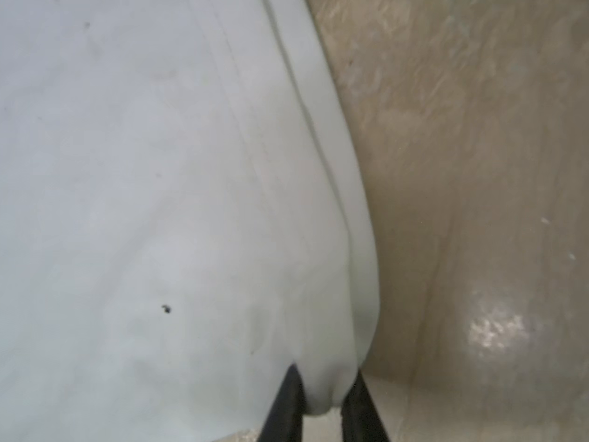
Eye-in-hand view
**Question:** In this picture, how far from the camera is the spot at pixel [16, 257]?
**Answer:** 132 mm.

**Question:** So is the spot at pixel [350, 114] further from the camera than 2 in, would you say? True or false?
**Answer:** True.

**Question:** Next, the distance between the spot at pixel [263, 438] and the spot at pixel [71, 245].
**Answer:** 97 mm.

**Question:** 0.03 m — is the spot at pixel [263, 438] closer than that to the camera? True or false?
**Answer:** False.

